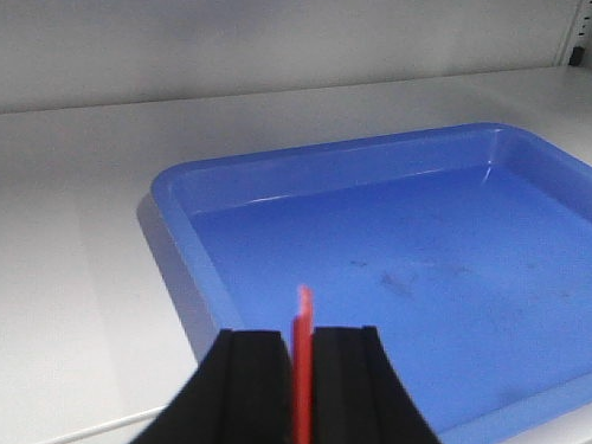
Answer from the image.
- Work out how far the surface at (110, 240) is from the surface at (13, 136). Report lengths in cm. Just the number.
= 17
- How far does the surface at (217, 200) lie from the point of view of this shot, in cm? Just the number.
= 40
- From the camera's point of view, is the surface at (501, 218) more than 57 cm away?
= Nope.
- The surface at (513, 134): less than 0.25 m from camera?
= Nope.
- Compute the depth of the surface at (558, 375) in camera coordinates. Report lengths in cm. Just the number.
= 31
